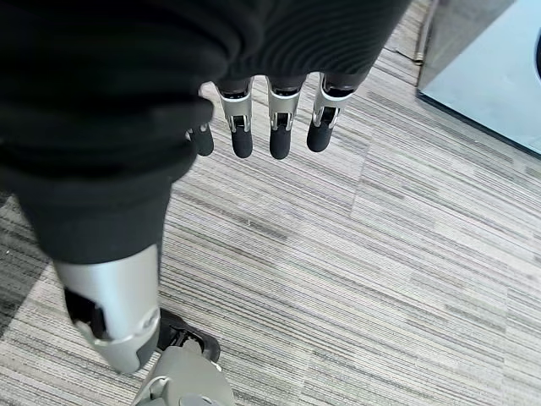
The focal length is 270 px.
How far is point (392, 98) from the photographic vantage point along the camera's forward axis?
2.565ft

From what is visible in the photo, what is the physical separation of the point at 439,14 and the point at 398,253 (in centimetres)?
82.1

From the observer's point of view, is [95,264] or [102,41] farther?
[95,264]

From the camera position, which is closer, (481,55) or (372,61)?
(372,61)

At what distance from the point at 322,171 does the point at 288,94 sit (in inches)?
22.41

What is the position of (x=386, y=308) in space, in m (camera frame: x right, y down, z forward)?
(0.299, 0.215, 0.619)

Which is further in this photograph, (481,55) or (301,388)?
(481,55)

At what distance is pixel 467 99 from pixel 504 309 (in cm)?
57.5

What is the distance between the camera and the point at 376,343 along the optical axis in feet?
1.95

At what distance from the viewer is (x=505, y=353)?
0.64 metres

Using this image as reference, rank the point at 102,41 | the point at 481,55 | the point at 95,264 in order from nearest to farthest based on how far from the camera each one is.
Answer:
1. the point at 102,41
2. the point at 95,264
3. the point at 481,55

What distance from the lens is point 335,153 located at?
701mm

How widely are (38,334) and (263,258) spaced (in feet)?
1.47

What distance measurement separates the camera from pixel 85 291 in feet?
0.23

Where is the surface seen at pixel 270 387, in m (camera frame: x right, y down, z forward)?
(0.025, 0.346, 0.537)

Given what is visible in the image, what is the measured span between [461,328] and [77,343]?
2.740 ft

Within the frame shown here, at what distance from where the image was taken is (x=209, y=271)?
1.880 ft

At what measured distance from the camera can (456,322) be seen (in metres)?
0.64

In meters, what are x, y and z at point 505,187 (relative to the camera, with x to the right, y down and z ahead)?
(0.719, -0.081, 0.774)

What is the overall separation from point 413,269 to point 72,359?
753 millimetres

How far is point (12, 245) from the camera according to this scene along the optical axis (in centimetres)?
52.2

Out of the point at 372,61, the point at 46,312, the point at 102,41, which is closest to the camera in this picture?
the point at 102,41

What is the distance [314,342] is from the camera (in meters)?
0.57
